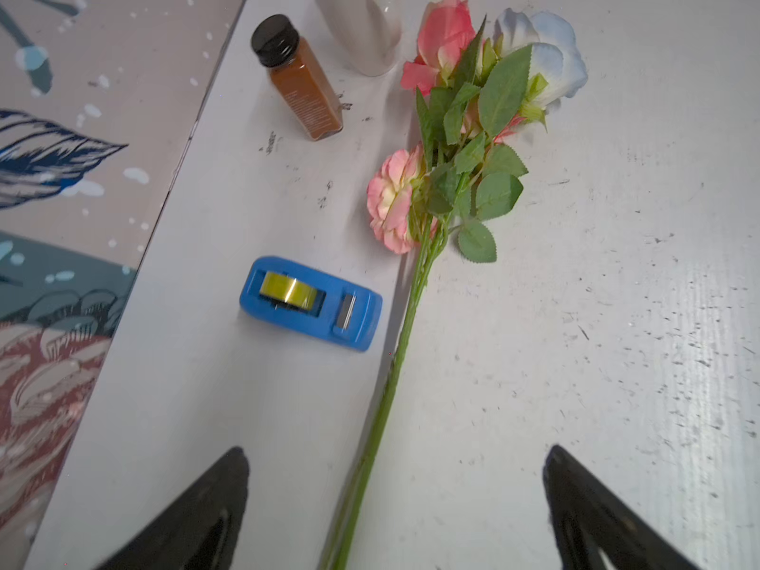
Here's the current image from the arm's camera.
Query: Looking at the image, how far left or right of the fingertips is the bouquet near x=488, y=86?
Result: 7.3 cm to the right
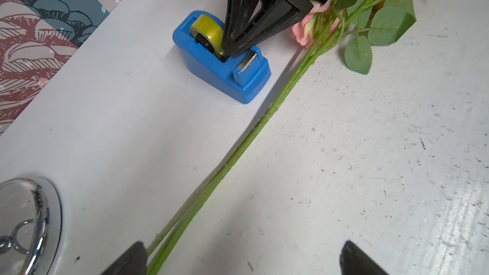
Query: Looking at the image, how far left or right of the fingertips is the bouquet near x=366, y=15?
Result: 13.3 cm to the right
